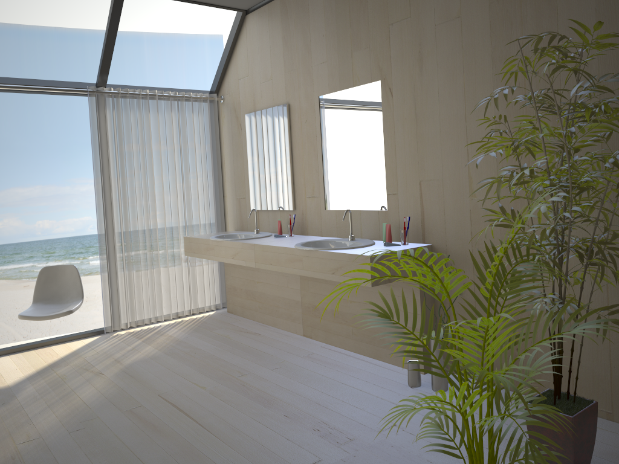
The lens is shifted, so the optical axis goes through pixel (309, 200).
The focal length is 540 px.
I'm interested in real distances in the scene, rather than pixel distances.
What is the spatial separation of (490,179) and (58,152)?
44.7ft

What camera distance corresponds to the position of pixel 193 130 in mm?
4995

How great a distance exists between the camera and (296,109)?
4278 mm

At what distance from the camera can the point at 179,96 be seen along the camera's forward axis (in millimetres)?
4913

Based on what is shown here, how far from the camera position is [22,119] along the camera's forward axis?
43.6ft

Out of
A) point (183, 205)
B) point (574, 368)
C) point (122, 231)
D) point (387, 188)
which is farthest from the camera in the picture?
point (183, 205)

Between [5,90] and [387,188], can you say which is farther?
[5,90]

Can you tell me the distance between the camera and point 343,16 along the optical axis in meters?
3.78

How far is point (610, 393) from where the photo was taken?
8.22 ft

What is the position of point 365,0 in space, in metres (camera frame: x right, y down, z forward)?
(0.38, -1.34, 3.60)

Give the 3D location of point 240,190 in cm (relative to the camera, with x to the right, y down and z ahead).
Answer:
(-65, -9, 506)

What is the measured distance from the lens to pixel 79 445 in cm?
257

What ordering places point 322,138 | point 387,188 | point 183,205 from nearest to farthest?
point 387,188
point 322,138
point 183,205

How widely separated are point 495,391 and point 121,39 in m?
14.6

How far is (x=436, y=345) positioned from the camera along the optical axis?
1.74m

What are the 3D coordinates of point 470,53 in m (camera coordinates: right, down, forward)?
(0.90, -0.82, 2.98)

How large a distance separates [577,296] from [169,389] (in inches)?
91.8

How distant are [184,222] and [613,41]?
3.69 m

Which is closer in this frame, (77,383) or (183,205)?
(77,383)

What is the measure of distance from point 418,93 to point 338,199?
1031 millimetres

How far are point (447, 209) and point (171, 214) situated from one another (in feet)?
8.76

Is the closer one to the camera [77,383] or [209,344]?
[77,383]

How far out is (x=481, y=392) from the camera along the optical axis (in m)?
1.58
